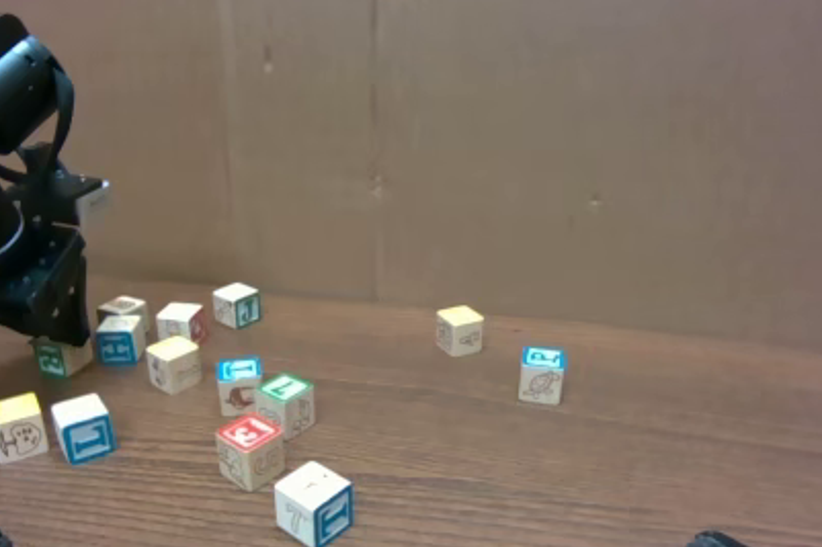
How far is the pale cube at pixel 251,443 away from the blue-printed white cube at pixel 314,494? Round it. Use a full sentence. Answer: The real-world distance between the pale cube at pixel 251,443 and the blue-printed white cube at pixel 314,494 is approximately 6 centimeters.
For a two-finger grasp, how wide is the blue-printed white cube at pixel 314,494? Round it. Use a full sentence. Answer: The span of the blue-printed white cube at pixel 314,494 from edge to edge is 4 centimeters.
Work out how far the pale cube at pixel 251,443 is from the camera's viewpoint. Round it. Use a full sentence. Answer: The depth of the pale cube at pixel 251,443 is 39 centimeters.
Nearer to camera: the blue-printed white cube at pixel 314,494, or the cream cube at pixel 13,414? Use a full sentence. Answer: Between the cream cube at pixel 13,414 and the blue-printed white cube at pixel 314,494, the nearer to the camera turns out to be the blue-printed white cube.
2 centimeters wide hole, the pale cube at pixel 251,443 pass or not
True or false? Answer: False
